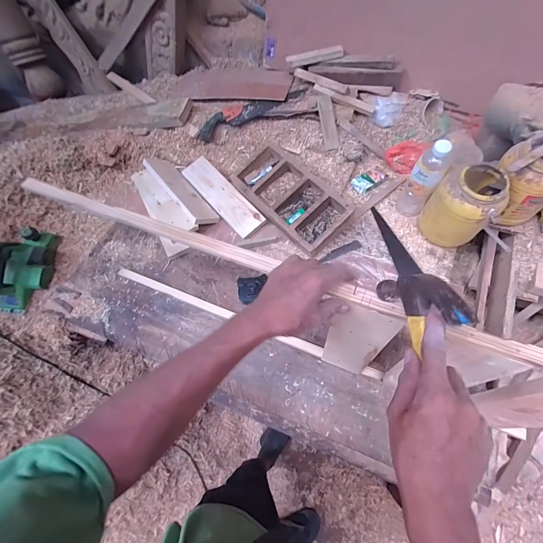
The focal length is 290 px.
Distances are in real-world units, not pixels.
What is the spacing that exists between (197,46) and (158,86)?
0.234 m

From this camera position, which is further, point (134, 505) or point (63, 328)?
point (134, 505)

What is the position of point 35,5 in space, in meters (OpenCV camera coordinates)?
(-1.004, -1.128, 1.236)

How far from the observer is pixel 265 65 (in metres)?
1.088

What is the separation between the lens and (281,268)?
0.402m

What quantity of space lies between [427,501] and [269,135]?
1.050 meters

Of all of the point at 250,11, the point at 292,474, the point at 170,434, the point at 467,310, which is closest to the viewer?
the point at 467,310

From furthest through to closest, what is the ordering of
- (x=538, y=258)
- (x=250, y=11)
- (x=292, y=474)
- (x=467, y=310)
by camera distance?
(x=292, y=474)
(x=250, y=11)
(x=538, y=258)
(x=467, y=310)

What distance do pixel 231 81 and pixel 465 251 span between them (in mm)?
1027

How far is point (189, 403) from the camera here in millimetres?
327

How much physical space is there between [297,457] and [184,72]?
1.665 meters

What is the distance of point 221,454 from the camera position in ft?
4.120

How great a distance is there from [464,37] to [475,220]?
0.612 meters

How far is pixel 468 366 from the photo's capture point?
1.409 feet

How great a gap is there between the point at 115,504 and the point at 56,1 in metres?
2.018

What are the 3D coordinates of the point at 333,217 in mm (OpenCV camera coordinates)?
(191, -166, 902)

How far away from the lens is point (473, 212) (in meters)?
0.696

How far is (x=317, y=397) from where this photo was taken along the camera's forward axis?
0.705m

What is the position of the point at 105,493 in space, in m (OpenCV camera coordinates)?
(-0.157, 0.209, 0.275)

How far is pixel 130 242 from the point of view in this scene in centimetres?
95.2

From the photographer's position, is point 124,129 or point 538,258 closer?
point 538,258

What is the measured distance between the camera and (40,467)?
0.843 ft

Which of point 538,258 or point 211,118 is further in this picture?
point 211,118
